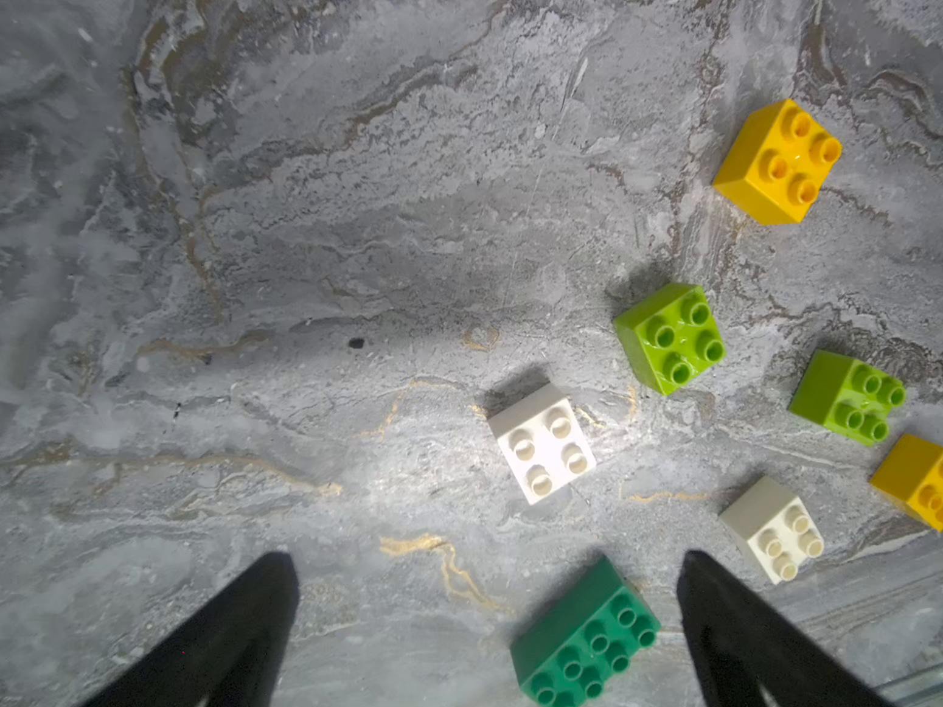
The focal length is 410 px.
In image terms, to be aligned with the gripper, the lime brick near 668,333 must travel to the left.
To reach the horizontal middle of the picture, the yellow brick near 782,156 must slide left.
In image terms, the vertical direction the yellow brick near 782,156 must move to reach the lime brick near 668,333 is down.
